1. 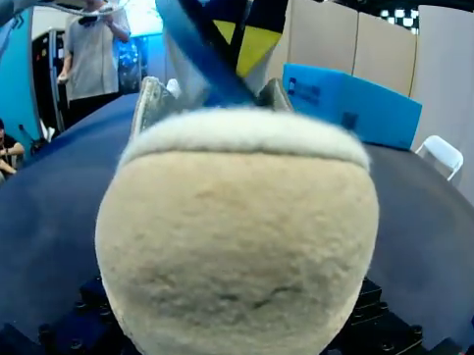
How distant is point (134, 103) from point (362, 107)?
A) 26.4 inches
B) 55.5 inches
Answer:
A)
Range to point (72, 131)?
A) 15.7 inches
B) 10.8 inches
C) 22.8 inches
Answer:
A)
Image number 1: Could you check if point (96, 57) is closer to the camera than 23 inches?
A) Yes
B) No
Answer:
B)
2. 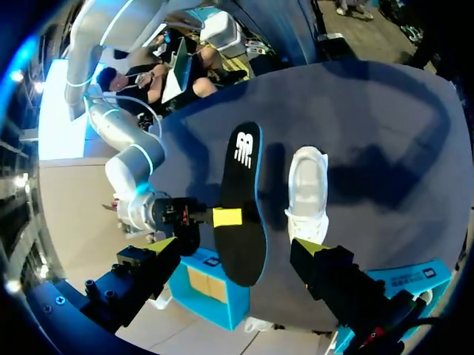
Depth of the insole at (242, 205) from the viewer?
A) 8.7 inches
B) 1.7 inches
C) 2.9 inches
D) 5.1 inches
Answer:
A)
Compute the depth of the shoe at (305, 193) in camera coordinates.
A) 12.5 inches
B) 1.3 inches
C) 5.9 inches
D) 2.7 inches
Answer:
A)
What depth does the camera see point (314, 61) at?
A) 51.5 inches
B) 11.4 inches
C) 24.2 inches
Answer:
C)
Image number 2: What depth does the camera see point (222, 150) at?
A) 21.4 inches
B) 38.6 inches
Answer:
A)
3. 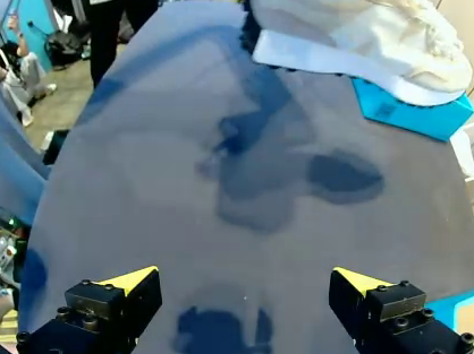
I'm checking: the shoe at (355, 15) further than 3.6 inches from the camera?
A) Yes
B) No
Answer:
A)
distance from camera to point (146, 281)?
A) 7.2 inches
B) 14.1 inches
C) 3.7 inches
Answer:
C)
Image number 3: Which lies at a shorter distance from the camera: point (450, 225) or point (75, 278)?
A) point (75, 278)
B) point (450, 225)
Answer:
A)
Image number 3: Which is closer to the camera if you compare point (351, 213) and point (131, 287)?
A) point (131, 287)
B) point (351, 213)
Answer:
A)
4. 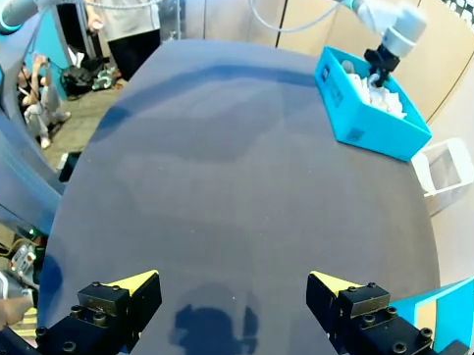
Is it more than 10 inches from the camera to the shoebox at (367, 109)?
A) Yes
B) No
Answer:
A)
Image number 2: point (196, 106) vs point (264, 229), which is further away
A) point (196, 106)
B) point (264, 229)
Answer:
A)
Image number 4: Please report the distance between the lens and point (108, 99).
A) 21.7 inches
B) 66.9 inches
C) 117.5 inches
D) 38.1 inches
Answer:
B)
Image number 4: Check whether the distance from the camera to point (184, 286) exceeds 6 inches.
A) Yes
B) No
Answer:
A)
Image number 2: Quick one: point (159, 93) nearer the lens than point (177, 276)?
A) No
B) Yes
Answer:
A)
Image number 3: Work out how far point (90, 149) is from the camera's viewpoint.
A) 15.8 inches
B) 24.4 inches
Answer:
A)
